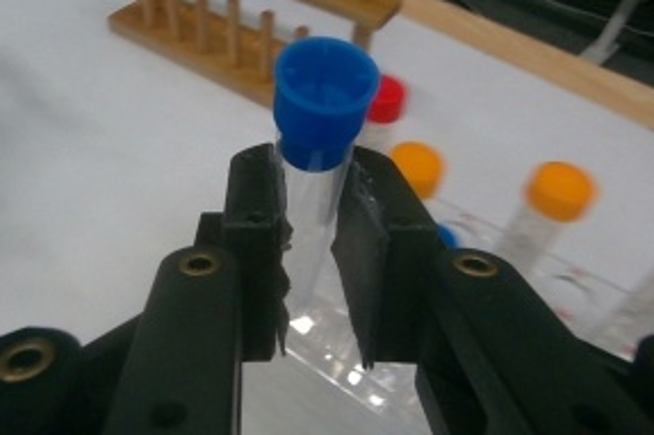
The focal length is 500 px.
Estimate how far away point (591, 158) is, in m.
0.36
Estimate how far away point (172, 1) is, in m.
0.39
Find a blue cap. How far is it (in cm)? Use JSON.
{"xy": [329, 76], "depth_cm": 7.0}
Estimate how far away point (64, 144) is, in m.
0.35
